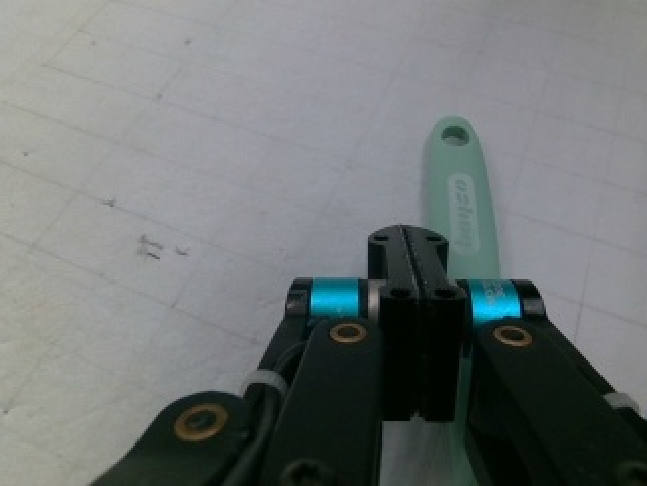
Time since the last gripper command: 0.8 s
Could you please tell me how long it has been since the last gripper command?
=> It has been 0.8 s since the last gripper command.
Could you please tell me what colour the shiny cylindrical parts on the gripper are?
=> The shiny cylindrical parts on the gripper are bright blue.
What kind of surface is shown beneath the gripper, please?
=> A white surface with faint grid lines
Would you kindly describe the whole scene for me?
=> A black robotic gripper with bright blue cylindrical parts reaches in from the bottom of the photo, with its jaws close together. Behind it, a mint green handle with a hole near its rounded end lies on a white surface. The surface has faint grid lines and a few small dark marks.
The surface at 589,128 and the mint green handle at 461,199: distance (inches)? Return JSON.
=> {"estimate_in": 2.1}
